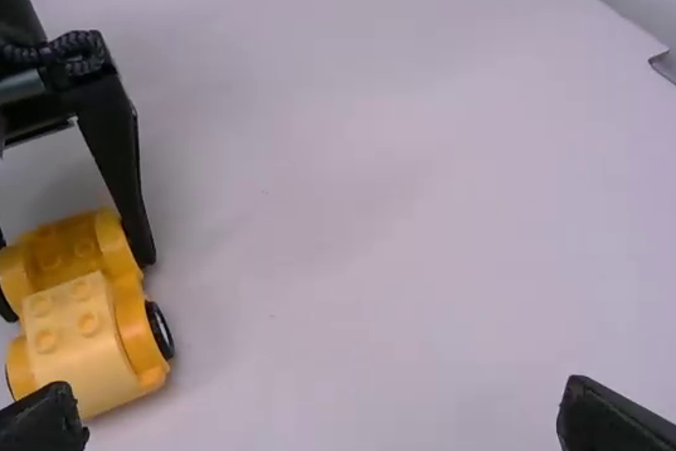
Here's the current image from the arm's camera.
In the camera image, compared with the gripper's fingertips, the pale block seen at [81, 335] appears higher.
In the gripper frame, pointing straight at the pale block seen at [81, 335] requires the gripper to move down.
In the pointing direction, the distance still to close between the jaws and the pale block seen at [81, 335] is 80 millimetres.
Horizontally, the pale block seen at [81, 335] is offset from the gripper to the left.
